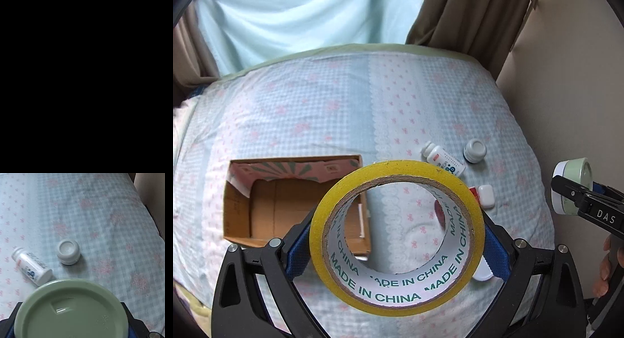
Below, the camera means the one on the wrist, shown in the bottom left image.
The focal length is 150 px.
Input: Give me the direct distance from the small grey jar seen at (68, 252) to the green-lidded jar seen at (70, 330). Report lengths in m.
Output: 0.265 m.
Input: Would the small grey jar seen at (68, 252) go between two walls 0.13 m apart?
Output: Yes.
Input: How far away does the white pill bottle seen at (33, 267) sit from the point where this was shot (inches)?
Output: 13.1 in.
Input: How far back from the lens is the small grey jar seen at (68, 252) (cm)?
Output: 33.9 cm.
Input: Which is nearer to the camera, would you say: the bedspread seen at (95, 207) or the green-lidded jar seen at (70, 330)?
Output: The green-lidded jar.
